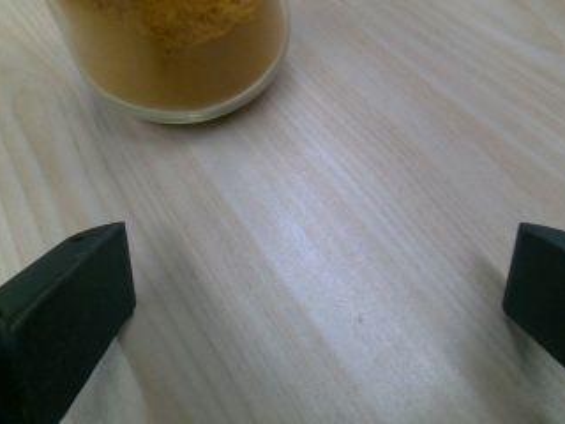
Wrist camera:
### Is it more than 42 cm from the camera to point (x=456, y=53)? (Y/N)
N.

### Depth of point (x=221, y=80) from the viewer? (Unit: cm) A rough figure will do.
15 cm.

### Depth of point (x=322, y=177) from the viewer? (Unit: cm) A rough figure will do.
15 cm.

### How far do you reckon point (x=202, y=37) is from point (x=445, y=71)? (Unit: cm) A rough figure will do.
11 cm.

